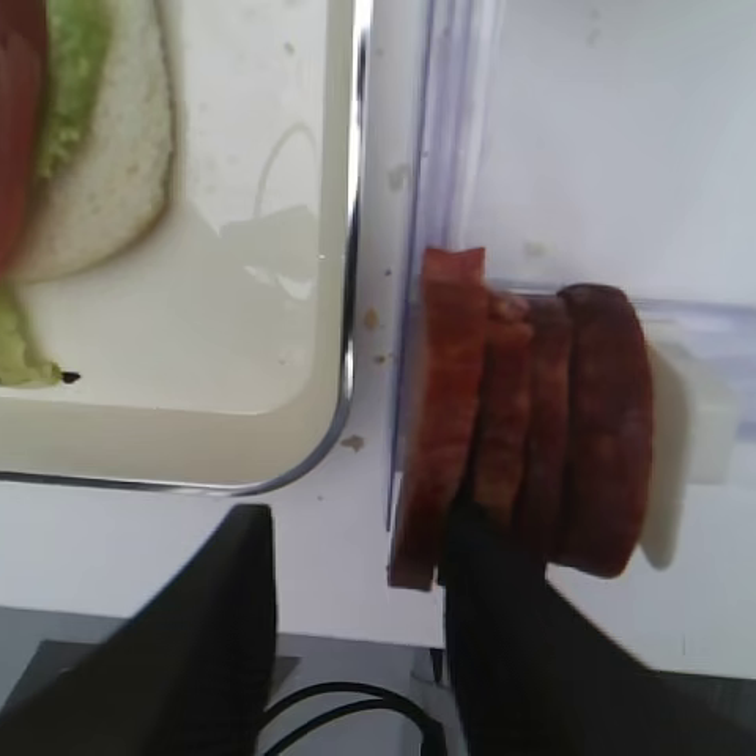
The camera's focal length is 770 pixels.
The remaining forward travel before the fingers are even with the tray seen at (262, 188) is 84 mm.
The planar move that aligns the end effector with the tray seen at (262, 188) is 23 mm to the left and 44 mm up.
